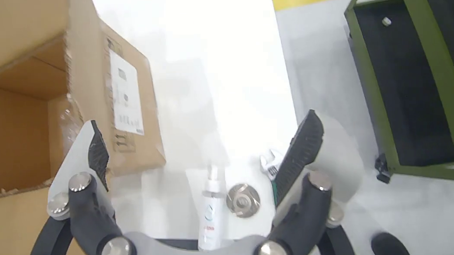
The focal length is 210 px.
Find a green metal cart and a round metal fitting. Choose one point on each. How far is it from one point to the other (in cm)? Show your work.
Green metal cart: pixel (419, 65), depth ≈ 70.6 cm
Round metal fitting: pixel (242, 200), depth ≈ 34.4 cm
Gap in the image plane ≈ 82.1 cm
Depth gap = 70.6 − 34.4 = 36.2 cm
Straight-line distance = √(gap in the image plane² + depth gap²) = √(82.1² + 36.2²) = 89.7 cm
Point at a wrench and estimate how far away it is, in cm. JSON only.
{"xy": [270, 165], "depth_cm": 34.6}
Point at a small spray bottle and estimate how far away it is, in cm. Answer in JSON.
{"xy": [210, 209], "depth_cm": 33.4}
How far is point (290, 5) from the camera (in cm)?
102.0
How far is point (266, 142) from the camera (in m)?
0.363
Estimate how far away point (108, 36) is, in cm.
32.6
